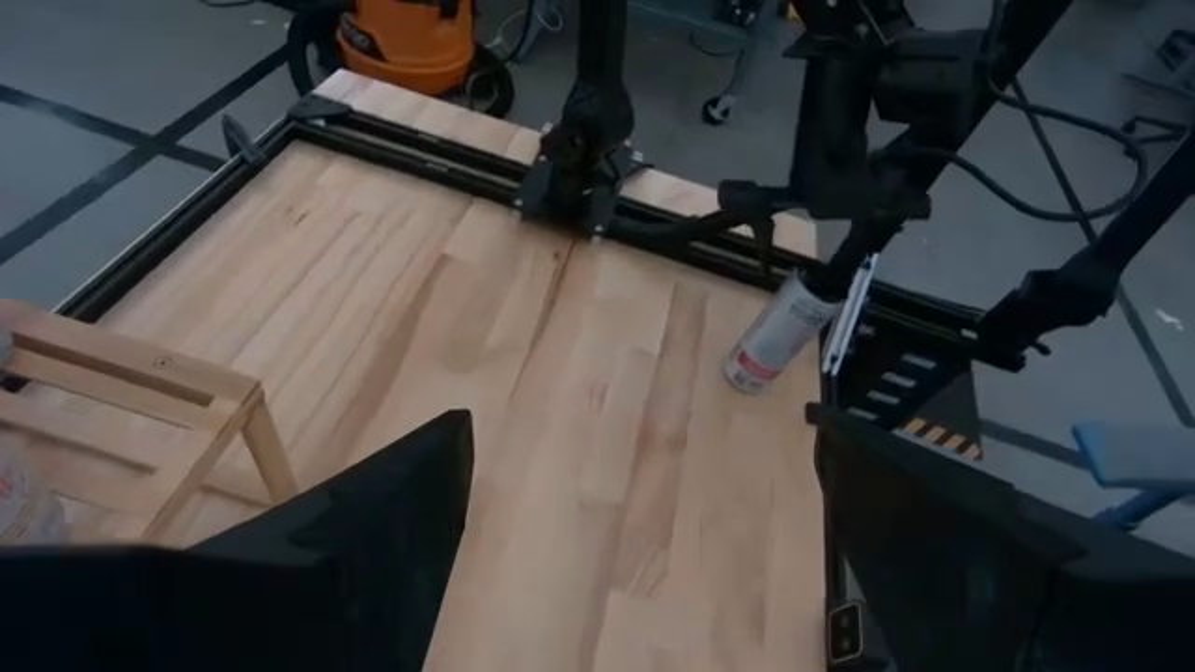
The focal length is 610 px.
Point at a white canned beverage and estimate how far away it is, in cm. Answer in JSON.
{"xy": [790, 323], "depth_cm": 60.7}
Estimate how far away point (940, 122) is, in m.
0.48
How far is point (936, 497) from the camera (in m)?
0.07
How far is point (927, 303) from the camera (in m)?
0.84
